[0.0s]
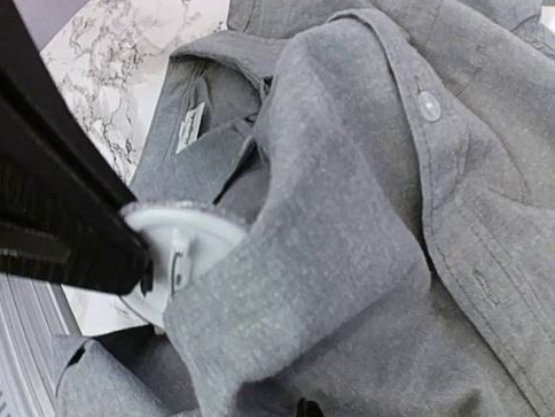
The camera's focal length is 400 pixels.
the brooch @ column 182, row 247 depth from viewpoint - 75 millimetres
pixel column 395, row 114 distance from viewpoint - 137 millimetres
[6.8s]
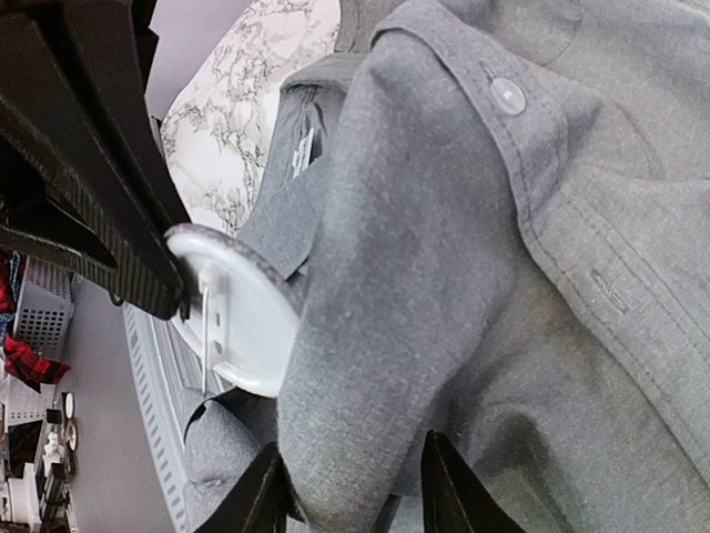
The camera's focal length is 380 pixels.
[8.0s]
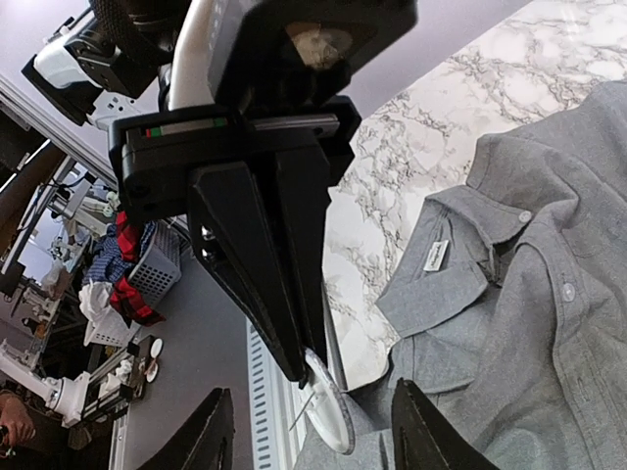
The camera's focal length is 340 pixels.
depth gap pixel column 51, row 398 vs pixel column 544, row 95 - 342 millimetres
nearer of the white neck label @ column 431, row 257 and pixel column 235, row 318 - the white neck label @ column 431, row 257
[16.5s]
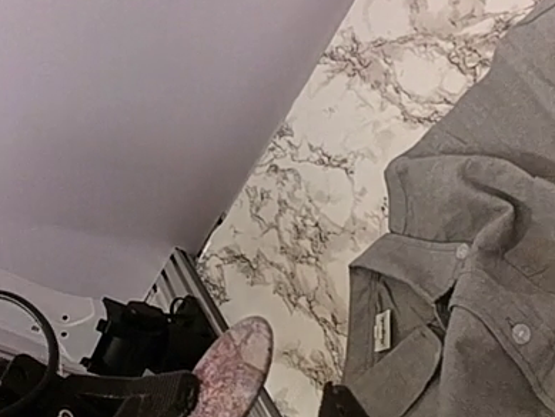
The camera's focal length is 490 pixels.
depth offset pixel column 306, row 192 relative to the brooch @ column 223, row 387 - 441 millimetres
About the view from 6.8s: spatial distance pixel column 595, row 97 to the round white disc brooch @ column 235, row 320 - 130 millimetres
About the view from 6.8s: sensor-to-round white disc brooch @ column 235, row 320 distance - 72 millimetres
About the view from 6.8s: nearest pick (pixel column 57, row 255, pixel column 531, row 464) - pixel column 57, row 255
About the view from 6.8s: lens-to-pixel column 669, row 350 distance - 94 millimetres
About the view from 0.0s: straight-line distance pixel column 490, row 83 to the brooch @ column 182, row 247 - 175 millimetres
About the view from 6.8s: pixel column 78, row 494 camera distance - 402 millimetres
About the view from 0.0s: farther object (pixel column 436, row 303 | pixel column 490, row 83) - pixel column 490, row 83
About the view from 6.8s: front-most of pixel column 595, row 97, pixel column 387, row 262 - pixel column 387, row 262
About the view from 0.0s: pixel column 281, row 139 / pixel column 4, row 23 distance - 68 millimetres
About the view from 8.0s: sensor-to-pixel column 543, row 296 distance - 167 millimetres
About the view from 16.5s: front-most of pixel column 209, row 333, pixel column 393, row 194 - pixel column 393, row 194
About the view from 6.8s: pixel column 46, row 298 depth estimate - 496 millimetres
